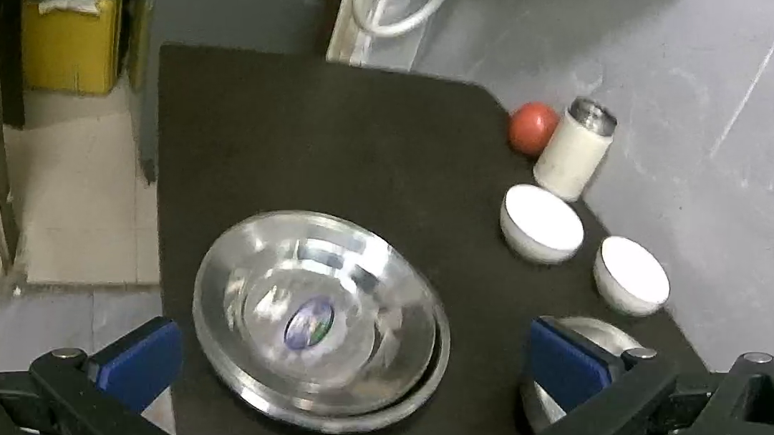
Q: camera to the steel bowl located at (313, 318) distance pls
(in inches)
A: 13.9 inches
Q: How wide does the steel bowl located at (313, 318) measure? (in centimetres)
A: 16.5 centimetres
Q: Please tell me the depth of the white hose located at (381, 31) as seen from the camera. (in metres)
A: 0.864 metres
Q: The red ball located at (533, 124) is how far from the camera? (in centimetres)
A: 62.7 centimetres
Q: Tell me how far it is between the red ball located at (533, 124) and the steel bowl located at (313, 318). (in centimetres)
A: 40.3 centimetres
